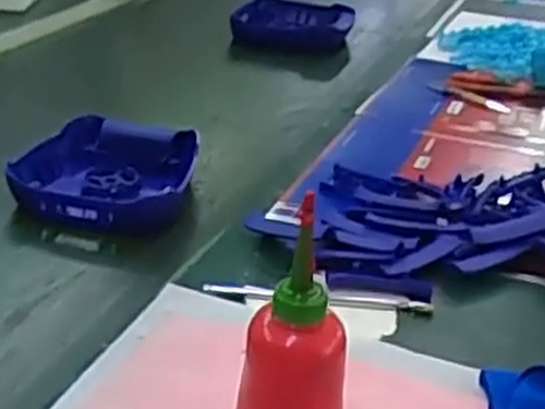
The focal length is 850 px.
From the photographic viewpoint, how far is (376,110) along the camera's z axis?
1.10 metres

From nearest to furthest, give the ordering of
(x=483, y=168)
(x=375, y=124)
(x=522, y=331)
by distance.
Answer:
(x=522, y=331) → (x=483, y=168) → (x=375, y=124)

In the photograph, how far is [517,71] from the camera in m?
1.25

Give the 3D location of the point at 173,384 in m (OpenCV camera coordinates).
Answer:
(-0.067, 0.122, 0.574)

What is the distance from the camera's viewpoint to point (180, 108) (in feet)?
5.32

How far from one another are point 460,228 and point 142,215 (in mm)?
286

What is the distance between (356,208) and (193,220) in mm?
188

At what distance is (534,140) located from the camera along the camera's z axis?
103.9 cm

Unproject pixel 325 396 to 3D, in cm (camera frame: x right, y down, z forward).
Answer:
(3.0, 11.1, 49.3)

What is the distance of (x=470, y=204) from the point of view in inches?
32.26

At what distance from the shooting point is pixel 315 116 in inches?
51.37

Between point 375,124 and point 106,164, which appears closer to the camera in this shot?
point 106,164

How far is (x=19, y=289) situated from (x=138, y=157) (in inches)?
9.58

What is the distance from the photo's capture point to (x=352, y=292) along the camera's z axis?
0.68 m

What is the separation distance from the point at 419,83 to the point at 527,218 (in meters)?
0.46

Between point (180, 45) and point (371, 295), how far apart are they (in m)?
1.05

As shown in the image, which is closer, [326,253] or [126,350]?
[126,350]

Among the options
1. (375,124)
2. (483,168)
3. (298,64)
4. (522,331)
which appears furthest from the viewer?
(298,64)

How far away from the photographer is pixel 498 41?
1322 mm

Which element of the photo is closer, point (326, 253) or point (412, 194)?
point (326, 253)

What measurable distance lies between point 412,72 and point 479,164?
1.150 feet

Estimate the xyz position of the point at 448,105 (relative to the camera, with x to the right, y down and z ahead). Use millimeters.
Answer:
(227, -128, 1129)

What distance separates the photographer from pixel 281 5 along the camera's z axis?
54.41 inches
